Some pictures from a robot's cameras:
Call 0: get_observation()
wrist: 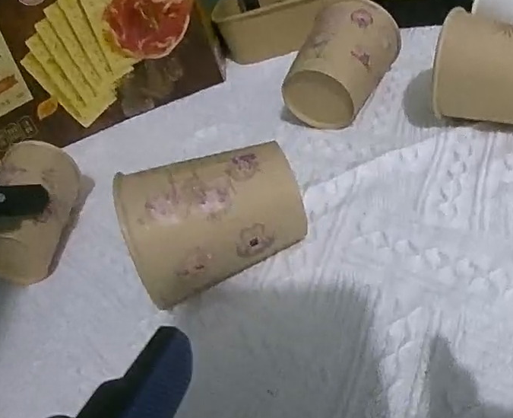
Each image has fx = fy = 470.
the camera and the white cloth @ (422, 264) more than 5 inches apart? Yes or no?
Yes

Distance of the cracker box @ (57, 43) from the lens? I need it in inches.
16.2

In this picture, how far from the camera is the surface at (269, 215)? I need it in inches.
8.6

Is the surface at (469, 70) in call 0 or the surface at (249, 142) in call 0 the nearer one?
surface at (469, 70) in call 0

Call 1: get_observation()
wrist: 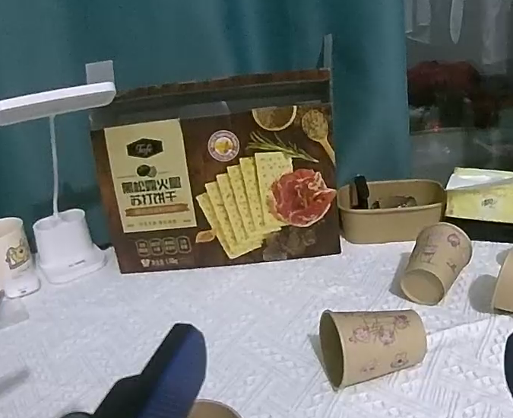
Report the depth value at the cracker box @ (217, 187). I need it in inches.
24.5

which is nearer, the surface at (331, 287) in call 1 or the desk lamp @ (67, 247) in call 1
surface at (331, 287) in call 1

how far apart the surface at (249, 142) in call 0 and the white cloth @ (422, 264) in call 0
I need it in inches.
7.0

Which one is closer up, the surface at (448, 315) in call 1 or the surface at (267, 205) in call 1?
surface at (448, 315) in call 1

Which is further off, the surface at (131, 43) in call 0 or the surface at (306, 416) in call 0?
surface at (131, 43) in call 0

